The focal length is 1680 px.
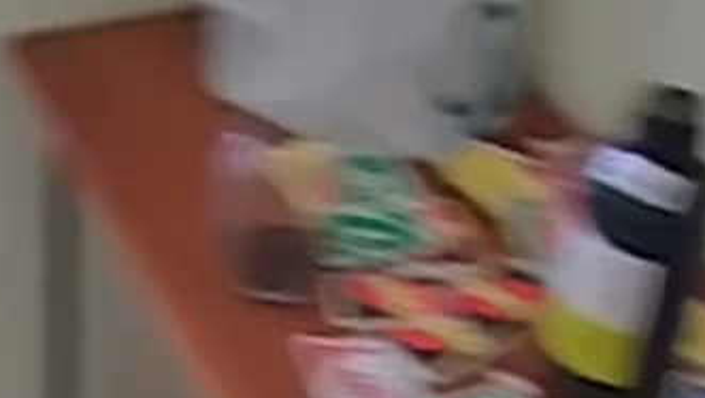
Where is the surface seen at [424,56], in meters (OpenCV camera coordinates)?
(0.054, -0.107, 1.261)

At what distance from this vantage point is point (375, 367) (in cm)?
108.6

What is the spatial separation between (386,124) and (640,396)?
33.7 cm

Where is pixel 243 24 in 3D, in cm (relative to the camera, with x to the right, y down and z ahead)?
(-8.4, -13.5, 129.2)

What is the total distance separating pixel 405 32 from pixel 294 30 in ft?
0.290

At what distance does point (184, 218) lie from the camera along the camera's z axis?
1.157 metres

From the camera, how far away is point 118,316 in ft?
4.922

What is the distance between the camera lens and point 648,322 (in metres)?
1.032

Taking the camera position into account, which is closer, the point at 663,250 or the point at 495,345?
the point at 663,250

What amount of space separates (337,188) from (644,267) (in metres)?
0.294

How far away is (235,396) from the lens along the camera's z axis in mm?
1023

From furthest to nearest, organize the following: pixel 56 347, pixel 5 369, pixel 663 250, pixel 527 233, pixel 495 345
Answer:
pixel 5 369 > pixel 56 347 > pixel 527 233 > pixel 495 345 > pixel 663 250

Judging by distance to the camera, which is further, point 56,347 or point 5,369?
point 5,369

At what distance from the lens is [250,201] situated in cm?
114.5

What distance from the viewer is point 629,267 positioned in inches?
40.28

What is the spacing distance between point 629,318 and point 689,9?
0.804 ft

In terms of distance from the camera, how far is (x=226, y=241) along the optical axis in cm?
114.2

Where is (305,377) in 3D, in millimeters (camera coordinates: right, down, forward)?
(-30, 113, 1064)

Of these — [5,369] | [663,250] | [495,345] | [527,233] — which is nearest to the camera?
[663,250]

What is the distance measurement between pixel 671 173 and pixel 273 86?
41.3 centimetres

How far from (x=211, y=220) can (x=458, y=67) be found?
0.246 metres

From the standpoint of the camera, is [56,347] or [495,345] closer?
[495,345]

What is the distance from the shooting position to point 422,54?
49.60 inches
